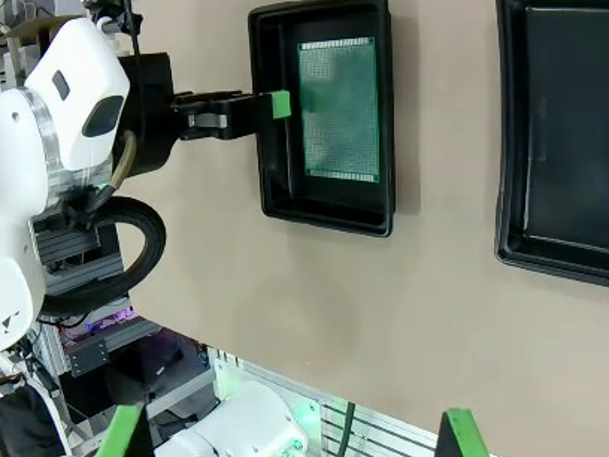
**Compute the depth of the surface at x=350, y=87 in camera coordinates. Measure in inches. Answer in a sentence.**
The z-distance from the camera to the surface at x=350, y=87 is 17.2 inches.

**checking depth order, the surface at x=238, y=453 or the surface at x=58, y=94 nearer the camera? Answer in a sentence.**
Of the surface at x=238, y=453 and the surface at x=58, y=94, the camera is closer to the surface at x=58, y=94.

**The surface at x=350, y=87 is how far from the surface at x=193, y=111 in inches? Answer in a sentence.**
Measured point to point, the surface at x=193, y=111 and the surface at x=350, y=87 are 5.4 inches apart.

